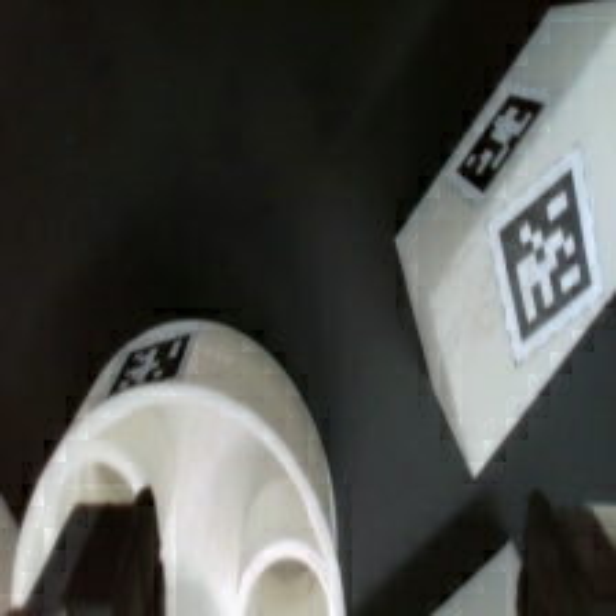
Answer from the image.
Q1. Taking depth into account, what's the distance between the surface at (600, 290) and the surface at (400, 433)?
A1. 6.9 cm.

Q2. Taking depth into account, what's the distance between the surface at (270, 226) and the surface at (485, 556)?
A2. 11.2 cm.

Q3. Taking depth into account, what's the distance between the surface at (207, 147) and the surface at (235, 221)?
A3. 1.6 cm.

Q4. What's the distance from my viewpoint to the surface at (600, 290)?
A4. 11.6 cm.

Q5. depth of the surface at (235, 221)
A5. 14.3 cm.

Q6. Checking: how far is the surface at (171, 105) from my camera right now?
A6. 13.5 cm.

